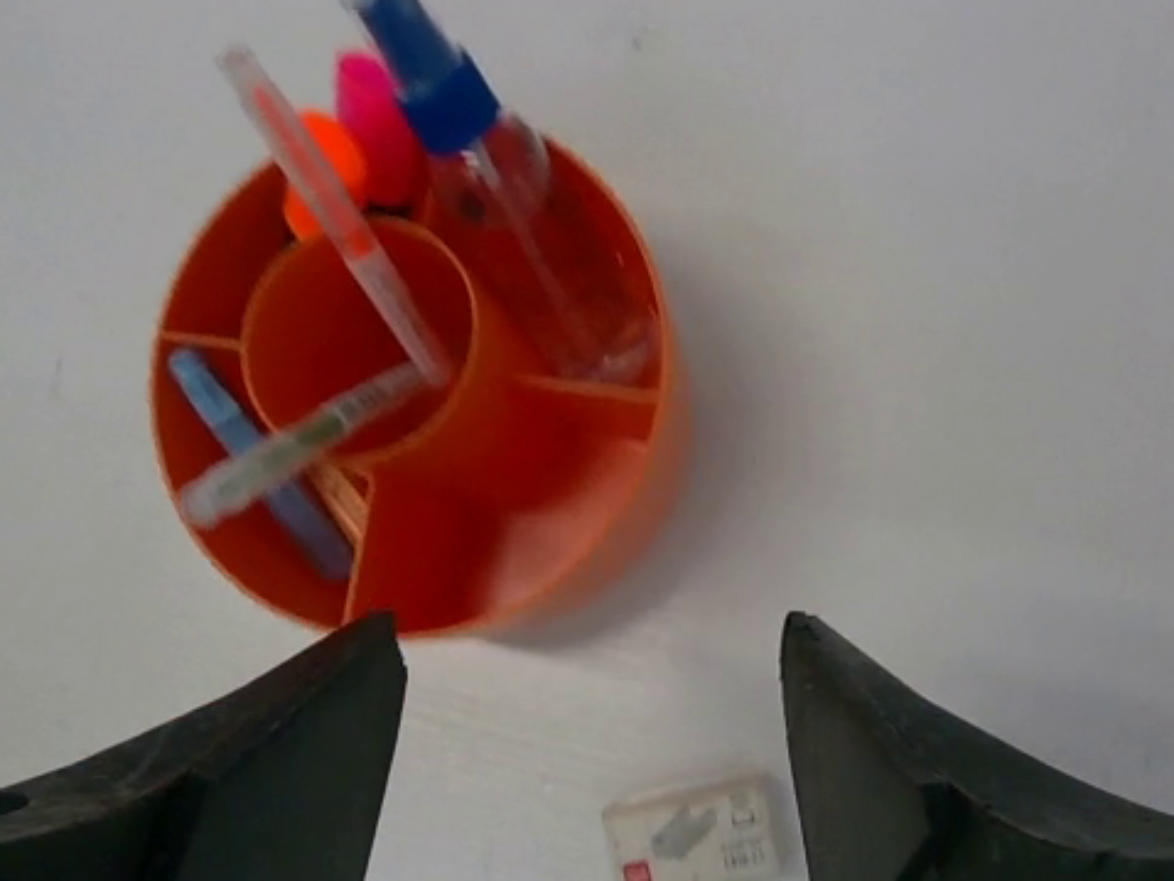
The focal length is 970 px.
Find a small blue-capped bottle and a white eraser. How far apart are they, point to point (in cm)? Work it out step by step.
Small blue-capped bottle: at (509, 224), depth ~ 25.3 cm
White eraser: at (706, 838), depth ~ 30.3 cm
Offset across the image ~ 18.7 cm
Depth offset = 30.3 - 25.3 = 5.0 cm
Distance = sqrt(offset across the image**2 + depth offset**2) = sqrt(18.7**2 + 5.0**2) = 19.4 cm
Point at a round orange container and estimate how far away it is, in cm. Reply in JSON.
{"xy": [492, 501], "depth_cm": 30.1}
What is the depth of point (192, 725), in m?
0.097
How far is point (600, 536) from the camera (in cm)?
24.3
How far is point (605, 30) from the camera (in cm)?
36.1
